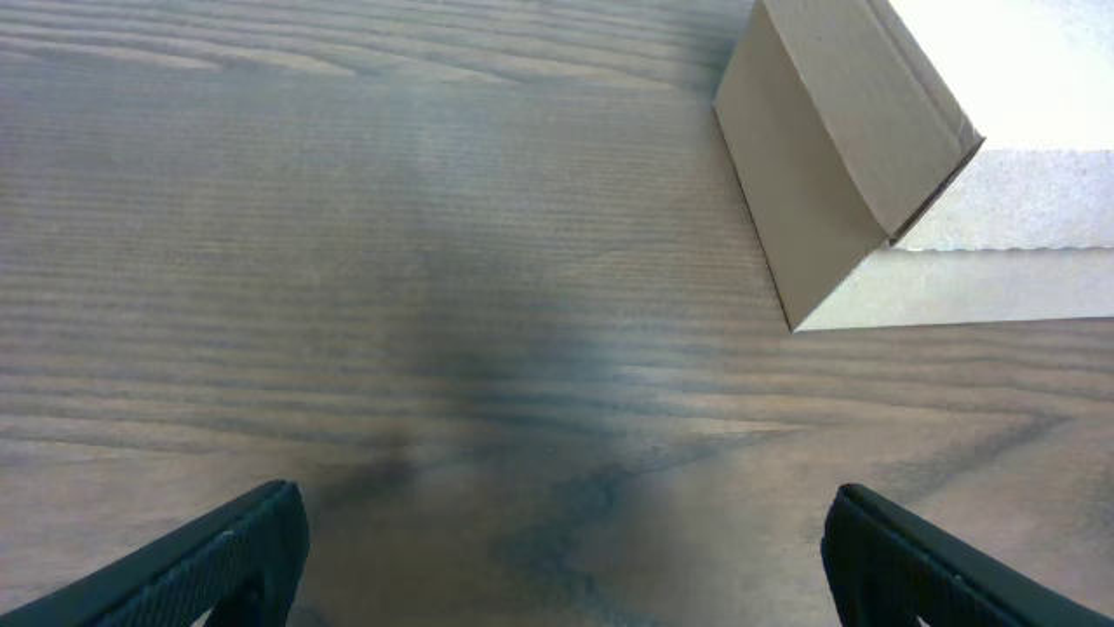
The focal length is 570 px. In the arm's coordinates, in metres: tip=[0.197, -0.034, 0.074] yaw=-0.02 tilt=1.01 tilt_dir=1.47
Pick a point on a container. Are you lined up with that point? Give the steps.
Container: pixel (836, 157)
Where the gripper would land if it went straight down: (519, 574)
Error right in the image ≈ 0.097 m
Error up in the image ≈ 0.123 m
Image right, in the arm's axes = (cos(yaw), sin(yaw)) = (cos(-0.02), sin(-0.02)) = (1.000, -0.020)
Image up, in the arm's axes = (-sin(yaw), cos(yaw)) = (0.020, 1.000)
Move = error right × image right + error up × image up = 0.097 × (1.000, -0.020) + 0.123 × (0.020, 1.000) = (0.099, 0.121) m
Goal = tip + move = (0.197, -0.034) + (0.099, 0.121) = (0.296, 0.087) m
Length of the move = √(0.099² + 0.121²) = 0.156 m
Lined up (within 0.02 m)? 0.156 ≥ 0.02, so no
